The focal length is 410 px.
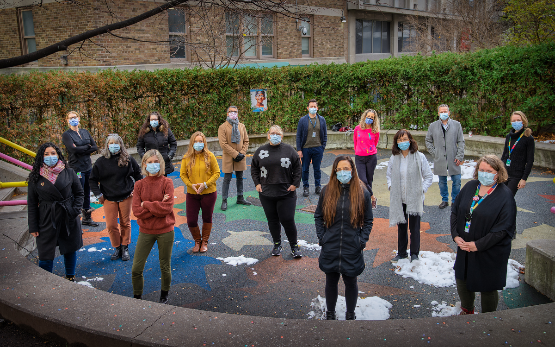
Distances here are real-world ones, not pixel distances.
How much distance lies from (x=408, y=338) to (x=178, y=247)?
426 cm

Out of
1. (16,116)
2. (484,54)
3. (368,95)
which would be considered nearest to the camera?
(16,116)

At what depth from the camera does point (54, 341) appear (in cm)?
357

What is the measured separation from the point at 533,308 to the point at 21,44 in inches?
770

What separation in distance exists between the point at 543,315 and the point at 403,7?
98.1 ft

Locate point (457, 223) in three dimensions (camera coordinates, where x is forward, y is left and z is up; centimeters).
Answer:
(414, -180, -50)

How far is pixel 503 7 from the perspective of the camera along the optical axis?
19.8 m

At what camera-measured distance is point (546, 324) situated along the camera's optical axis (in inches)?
128

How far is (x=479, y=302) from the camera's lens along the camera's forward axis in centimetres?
463

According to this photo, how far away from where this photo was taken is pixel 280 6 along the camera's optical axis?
608cm

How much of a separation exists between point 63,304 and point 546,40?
15148 millimetres

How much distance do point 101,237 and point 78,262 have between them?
107 cm

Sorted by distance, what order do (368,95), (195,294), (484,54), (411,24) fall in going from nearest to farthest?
(195,294) → (484,54) → (368,95) → (411,24)

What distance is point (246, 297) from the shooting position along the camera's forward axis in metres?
4.89

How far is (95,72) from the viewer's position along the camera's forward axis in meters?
16.2

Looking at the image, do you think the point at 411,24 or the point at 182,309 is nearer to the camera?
the point at 182,309

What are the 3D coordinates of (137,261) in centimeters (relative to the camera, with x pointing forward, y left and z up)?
(466, 158, -100)

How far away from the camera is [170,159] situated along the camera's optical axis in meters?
8.27

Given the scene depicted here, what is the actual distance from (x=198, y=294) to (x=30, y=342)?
181cm

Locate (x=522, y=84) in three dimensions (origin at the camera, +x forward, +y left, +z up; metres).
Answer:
(11.43, -6.79, 2.46)

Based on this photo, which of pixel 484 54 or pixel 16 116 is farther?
pixel 484 54

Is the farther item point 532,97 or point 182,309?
point 532,97

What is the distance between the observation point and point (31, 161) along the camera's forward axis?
33.5ft
